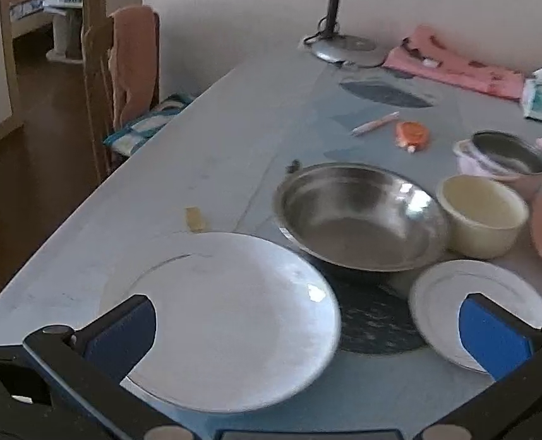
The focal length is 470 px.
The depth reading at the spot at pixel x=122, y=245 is 51.3 cm.
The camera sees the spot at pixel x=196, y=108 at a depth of 80.9 cm.
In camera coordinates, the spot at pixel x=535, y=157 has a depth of 62.4 cm.
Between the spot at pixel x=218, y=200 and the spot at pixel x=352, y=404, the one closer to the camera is the spot at pixel x=352, y=404.
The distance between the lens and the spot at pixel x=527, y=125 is 88.0 cm.
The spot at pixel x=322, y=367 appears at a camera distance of 36.4 cm.
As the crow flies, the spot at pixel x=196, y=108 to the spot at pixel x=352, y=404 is 59.3 cm.
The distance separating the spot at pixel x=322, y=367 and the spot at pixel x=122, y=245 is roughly 26.9 cm.
